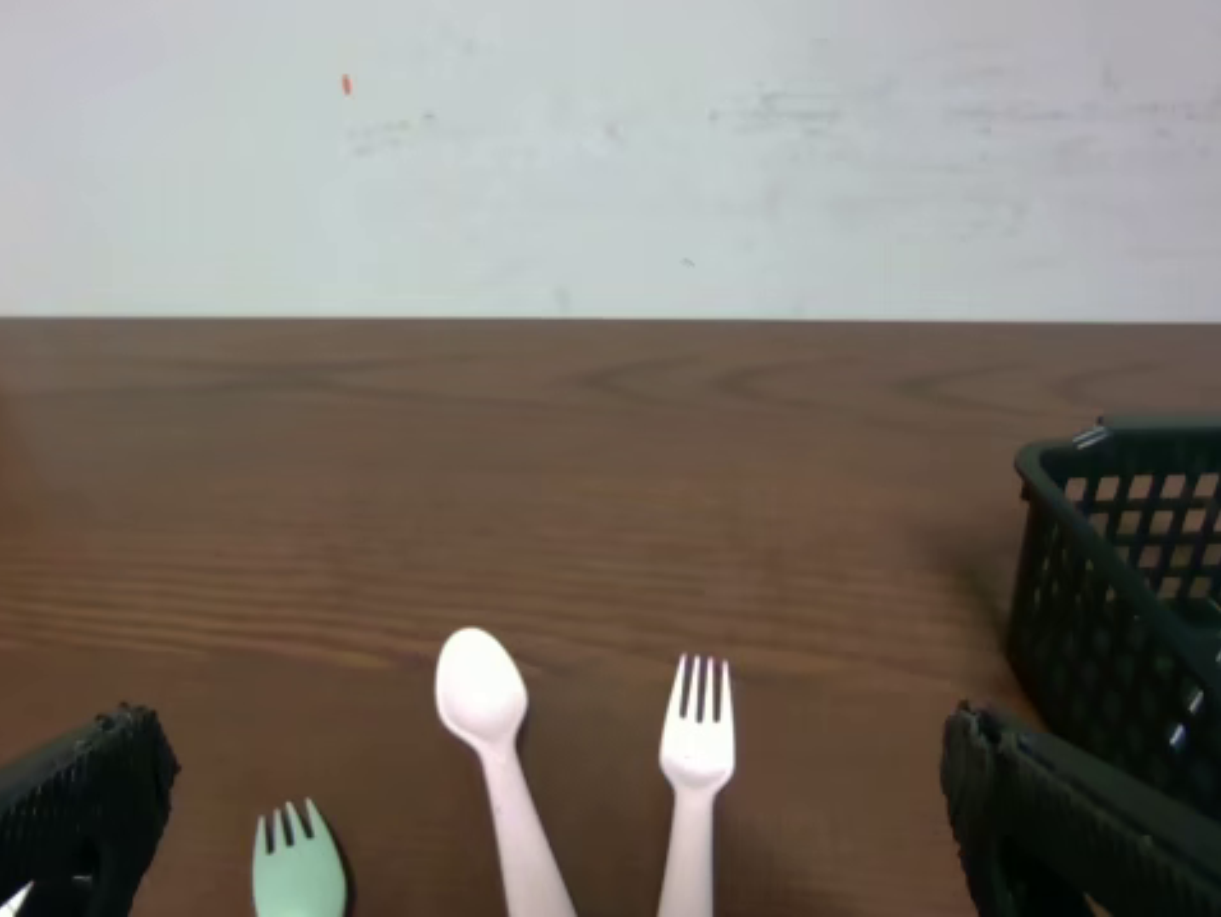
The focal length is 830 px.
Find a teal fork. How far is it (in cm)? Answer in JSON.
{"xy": [300, 864], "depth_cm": 25.0}
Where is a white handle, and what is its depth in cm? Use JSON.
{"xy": [690, 810], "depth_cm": 26.7}
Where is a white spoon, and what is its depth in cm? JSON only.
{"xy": [481, 698], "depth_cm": 30.6}
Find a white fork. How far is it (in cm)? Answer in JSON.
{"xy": [698, 736], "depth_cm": 29.3}
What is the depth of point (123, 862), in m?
0.09
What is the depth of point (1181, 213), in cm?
54.6
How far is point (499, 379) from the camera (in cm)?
54.3
